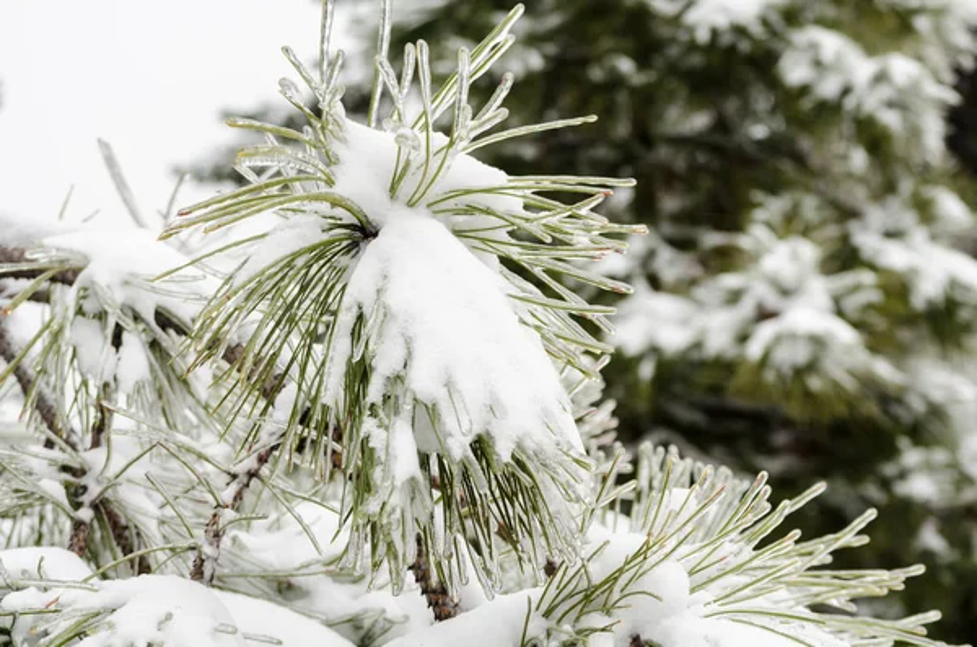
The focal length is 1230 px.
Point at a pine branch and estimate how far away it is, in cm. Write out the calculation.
Location: (215, 519)
Edges: (194, 580), (279, 440)
Size in the image = √((279 - 194)² + (580 - 440)²) = 164 px
Physical size ≈ 7.1 cm
Depth = focal length × physical size / size in the image = 1230 × 7.1 / 164 = 53.2 cm
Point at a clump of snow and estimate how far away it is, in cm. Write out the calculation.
Location: (448, 343)
Edges: (363, 251), (549, 450)
Size in the image = √((549 - 363)² + (450 - 251)²) = 272 px
Physical size ≈ 10.3 cm
Depth = focal length × physical size / size in the image = 1230 × 10.3 / 272 = 46.6 cm
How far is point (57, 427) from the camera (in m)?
0.668
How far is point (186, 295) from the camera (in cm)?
62.4
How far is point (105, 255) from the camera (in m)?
0.639
